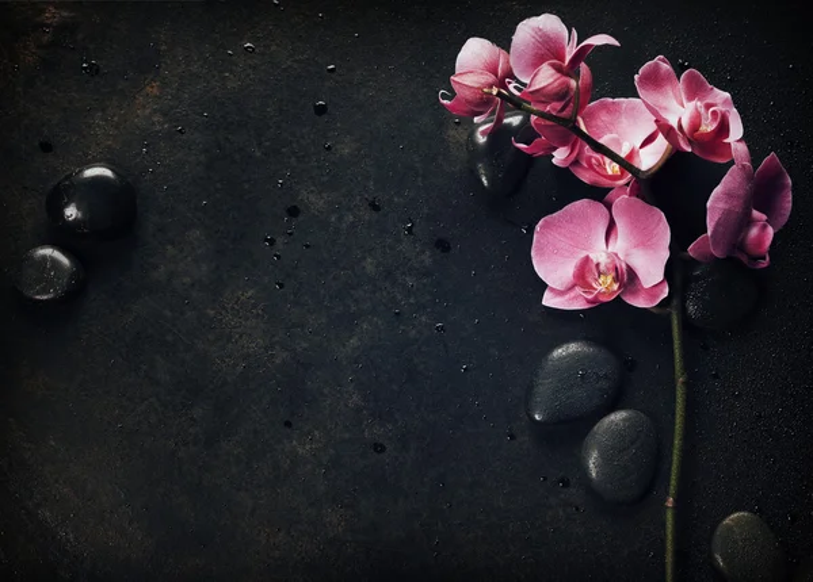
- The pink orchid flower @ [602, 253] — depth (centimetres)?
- 69.2 cm.
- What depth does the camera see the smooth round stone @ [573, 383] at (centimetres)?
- 74.0 cm.
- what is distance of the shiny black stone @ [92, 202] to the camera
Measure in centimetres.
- 74.1 cm.
